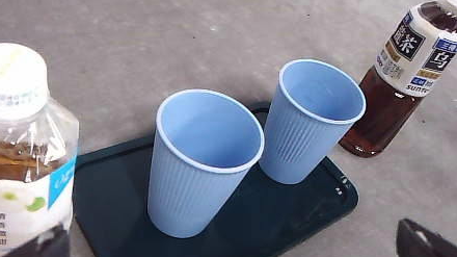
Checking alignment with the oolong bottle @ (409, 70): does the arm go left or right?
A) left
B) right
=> B)
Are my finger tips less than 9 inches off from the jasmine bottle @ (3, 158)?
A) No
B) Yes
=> B)
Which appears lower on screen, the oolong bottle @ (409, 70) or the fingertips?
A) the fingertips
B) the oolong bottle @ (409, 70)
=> A)
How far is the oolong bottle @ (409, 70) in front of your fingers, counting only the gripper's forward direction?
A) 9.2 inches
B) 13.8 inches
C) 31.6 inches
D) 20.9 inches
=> B)
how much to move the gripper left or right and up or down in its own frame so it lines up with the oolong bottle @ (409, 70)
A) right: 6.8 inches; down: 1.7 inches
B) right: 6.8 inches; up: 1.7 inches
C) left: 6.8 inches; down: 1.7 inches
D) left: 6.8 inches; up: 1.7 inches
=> A)
